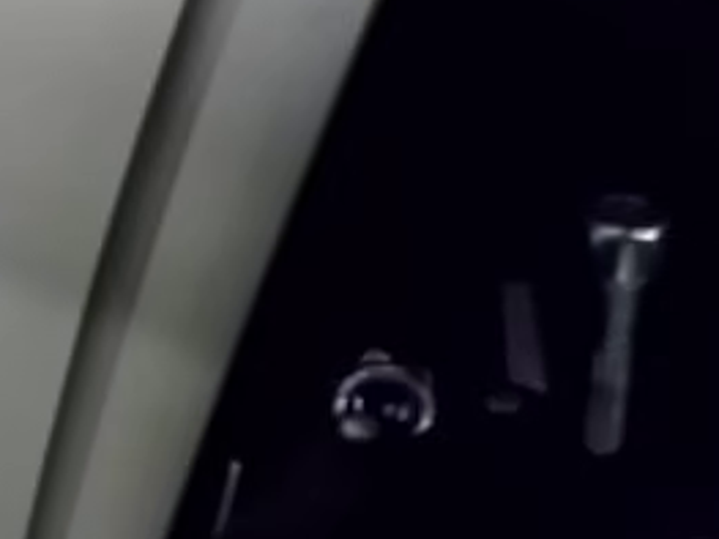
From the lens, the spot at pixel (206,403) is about 20 cm away.
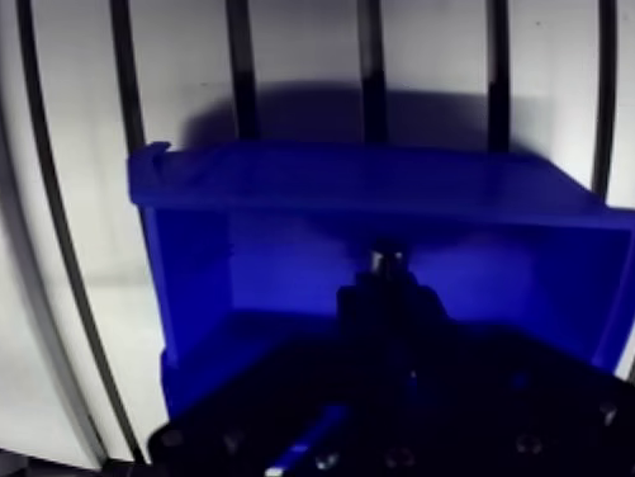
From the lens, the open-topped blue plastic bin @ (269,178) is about 14 cm away.
